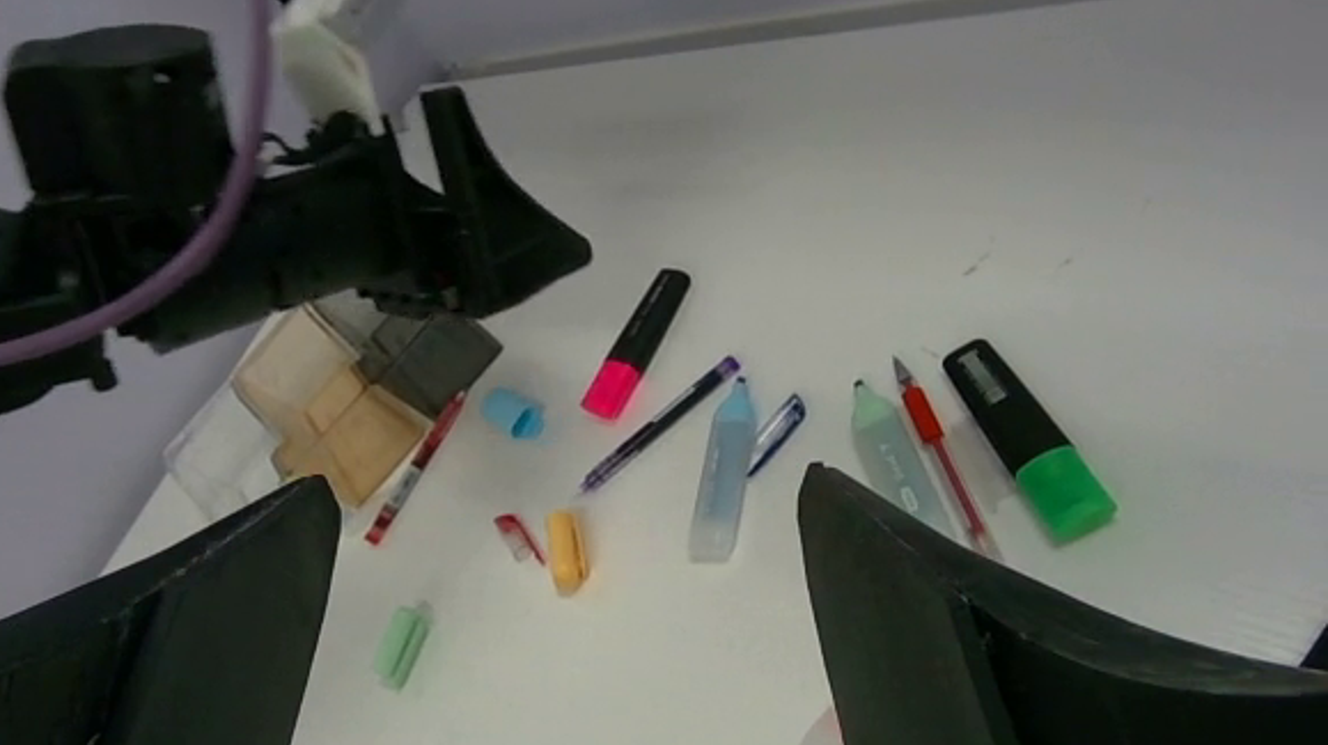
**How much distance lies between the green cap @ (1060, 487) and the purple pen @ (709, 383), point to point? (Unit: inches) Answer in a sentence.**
The distance separating the green cap @ (1060, 487) and the purple pen @ (709, 383) is roughly 7.7 in.

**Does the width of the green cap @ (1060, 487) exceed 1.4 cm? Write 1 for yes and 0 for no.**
1

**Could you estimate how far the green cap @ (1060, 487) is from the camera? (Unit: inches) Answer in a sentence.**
From the viewpoint of this photo, the green cap @ (1060, 487) is 14.2 in away.

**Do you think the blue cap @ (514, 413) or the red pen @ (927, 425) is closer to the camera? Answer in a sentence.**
Comparing the blue cap @ (514, 413) with the red pen @ (927, 425), the nearer to the camera is the red pen.

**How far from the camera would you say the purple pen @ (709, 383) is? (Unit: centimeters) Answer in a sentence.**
In this image, the depth of the purple pen @ (709, 383) is roughly 50.7 cm.

